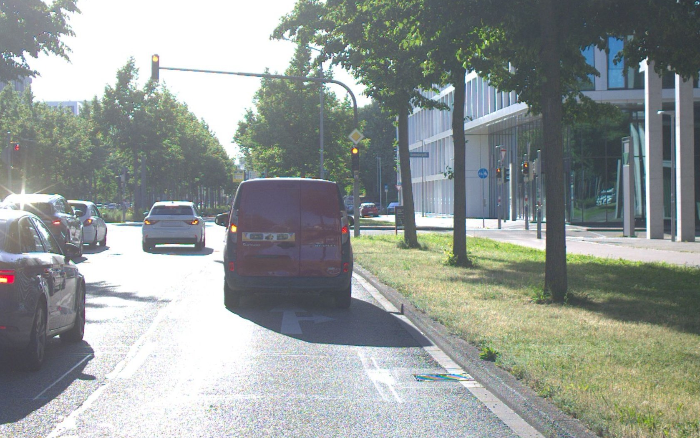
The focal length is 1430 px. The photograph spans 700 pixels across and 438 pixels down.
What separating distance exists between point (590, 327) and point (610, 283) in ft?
25.9

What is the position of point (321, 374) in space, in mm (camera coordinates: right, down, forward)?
(-239, 1291, 11924)

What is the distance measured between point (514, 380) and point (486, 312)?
211 inches

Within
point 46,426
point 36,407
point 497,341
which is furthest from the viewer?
point 497,341

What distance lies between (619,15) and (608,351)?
7524mm

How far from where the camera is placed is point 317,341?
14636 mm

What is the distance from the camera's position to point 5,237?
459 inches

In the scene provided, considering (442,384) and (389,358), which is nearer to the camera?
(442,384)

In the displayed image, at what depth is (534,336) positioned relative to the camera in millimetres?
13546

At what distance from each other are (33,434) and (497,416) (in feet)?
10.3

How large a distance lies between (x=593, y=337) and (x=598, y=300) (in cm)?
543

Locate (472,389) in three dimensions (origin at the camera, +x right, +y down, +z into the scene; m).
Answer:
(0.96, 1.33, 11.25)

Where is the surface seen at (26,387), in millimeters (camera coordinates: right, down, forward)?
(-2478, 1281, 10938)

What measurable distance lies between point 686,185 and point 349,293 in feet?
110

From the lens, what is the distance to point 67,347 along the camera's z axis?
1381 cm

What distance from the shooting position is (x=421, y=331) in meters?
16.0

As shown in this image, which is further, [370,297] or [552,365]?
[370,297]

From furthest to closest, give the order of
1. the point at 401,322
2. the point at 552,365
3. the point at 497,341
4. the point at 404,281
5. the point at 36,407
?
the point at 404,281
the point at 401,322
the point at 497,341
the point at 552,365
the point at 36,407

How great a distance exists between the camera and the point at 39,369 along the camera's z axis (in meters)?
11.8

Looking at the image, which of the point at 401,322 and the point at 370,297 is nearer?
the point at 401,322

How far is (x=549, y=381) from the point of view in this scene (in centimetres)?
1045

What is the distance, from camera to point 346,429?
9.05 meters

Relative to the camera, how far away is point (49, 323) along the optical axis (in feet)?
39.7
